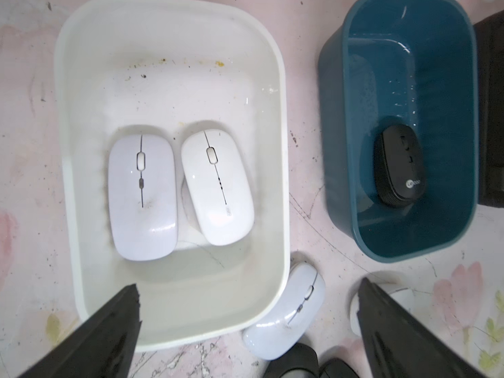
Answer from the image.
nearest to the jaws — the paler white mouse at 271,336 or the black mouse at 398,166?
The nearer one: the paler white mouse.
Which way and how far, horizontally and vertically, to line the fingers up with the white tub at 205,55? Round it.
4 centimeters left and 8 centimeters up in the gripper's own frame.
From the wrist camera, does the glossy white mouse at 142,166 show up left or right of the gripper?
Left, as far as I can tell.
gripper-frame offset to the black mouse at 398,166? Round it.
Measured from the fingertips in the tool frame, the black mouse at 398,166 lies 17 centimeters right, 3 centimeters down and 18 centimeters forward.
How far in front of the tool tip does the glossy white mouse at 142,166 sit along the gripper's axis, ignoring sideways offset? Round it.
Still 12 centimeters.
